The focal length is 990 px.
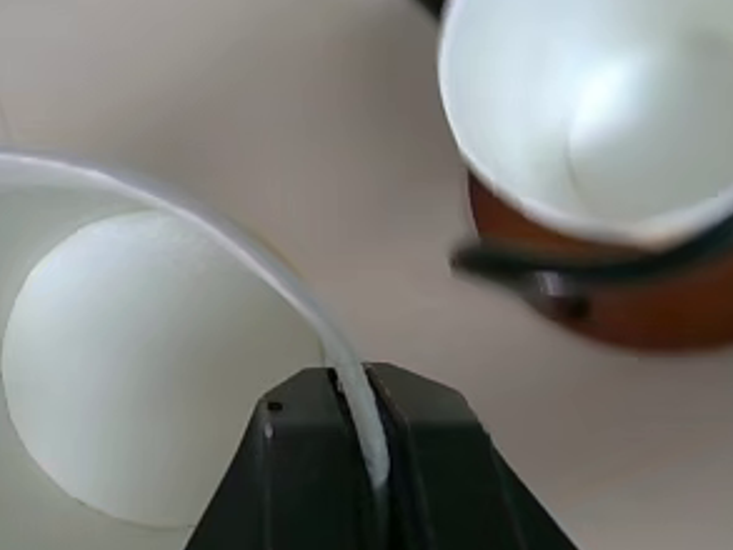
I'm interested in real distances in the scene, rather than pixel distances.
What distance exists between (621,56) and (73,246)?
168 millimetres

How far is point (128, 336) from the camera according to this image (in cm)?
15.1

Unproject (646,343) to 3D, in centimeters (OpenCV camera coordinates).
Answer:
(7.2, 1.8, 26.9)

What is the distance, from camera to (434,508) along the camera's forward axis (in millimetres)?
69

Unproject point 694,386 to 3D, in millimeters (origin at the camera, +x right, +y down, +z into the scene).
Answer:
(86, 30, 272)

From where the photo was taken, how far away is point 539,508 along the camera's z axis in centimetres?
7.2

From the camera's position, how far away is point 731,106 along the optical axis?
25.7 centimetres

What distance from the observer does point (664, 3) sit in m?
0.246

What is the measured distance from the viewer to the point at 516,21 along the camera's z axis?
0.232 metres

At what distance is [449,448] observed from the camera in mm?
75

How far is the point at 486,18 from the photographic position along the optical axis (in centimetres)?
21.9

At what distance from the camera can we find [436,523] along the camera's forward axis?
0.068 meters

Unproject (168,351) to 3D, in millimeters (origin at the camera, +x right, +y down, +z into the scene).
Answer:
(-31, 12, 151)
